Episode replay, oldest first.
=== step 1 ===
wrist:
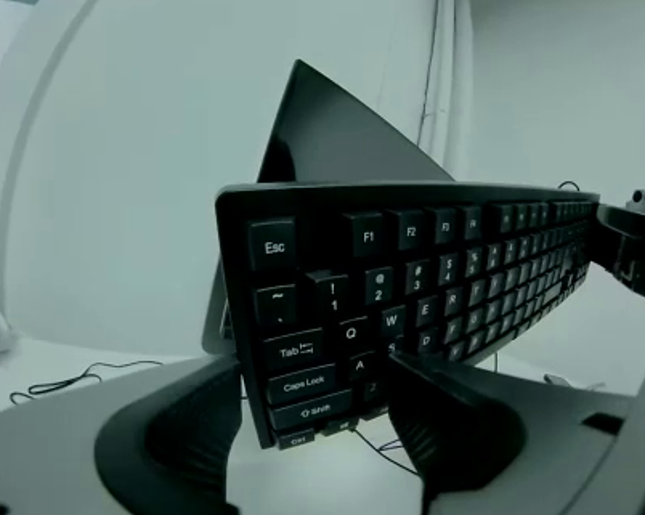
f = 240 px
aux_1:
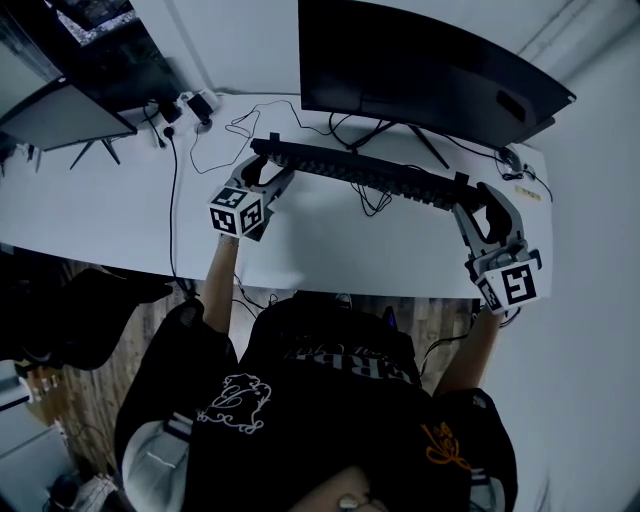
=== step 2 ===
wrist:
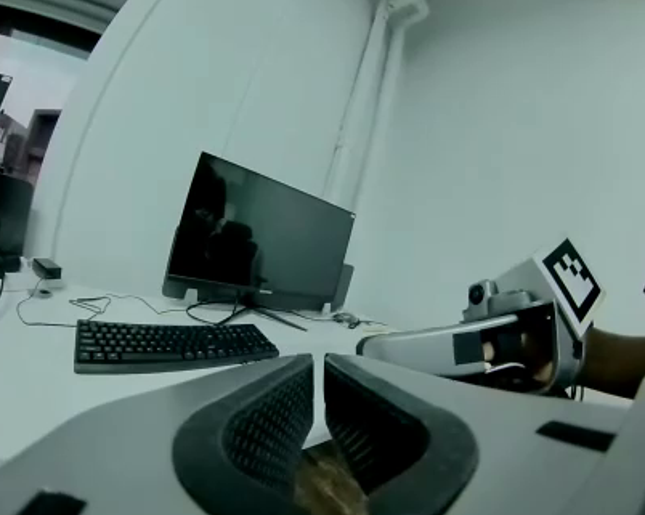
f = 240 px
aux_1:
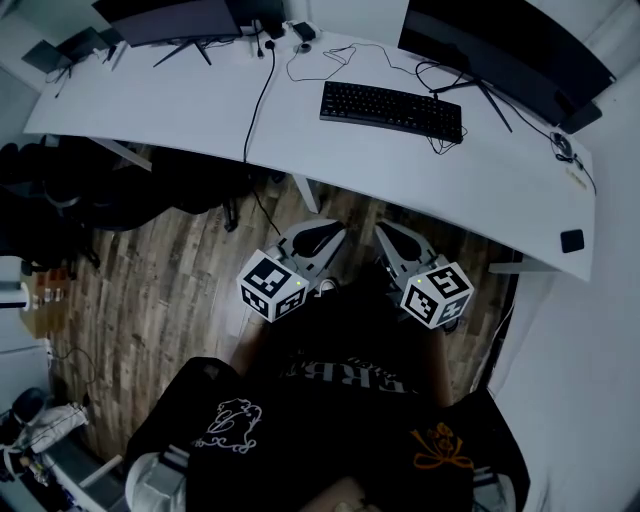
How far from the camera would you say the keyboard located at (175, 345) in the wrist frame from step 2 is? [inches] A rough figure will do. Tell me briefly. About 18 inches from the camera.
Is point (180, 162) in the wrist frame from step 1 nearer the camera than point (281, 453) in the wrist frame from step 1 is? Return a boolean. false
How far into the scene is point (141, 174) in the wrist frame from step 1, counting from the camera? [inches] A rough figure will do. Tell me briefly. Around 14 inches.
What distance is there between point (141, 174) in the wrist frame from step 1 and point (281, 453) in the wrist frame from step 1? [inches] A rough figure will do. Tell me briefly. Estimated: 18 inches.
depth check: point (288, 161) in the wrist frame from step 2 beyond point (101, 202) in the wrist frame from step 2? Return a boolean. true
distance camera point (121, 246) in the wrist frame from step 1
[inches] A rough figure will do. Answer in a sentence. Its depth is about 14 inches.
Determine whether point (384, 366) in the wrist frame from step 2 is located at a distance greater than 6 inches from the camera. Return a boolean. false
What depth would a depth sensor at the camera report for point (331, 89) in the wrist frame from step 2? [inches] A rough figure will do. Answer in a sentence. It's 43 inches away.
